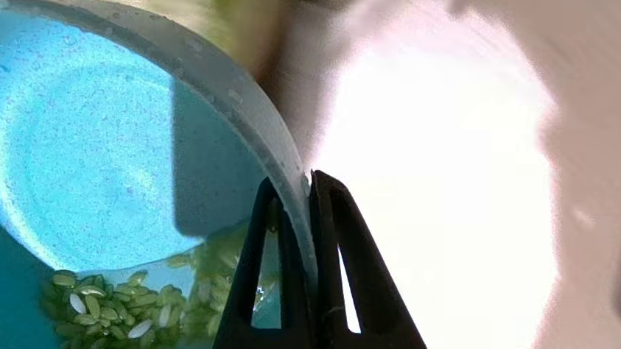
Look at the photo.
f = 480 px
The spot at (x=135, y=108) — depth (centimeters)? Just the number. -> 15.3
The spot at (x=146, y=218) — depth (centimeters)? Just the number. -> 17.1
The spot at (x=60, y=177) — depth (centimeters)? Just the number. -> 16.5
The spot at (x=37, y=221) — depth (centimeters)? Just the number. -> 17.0
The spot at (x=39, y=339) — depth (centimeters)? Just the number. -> 16.5
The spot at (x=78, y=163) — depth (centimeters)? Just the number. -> 16.3
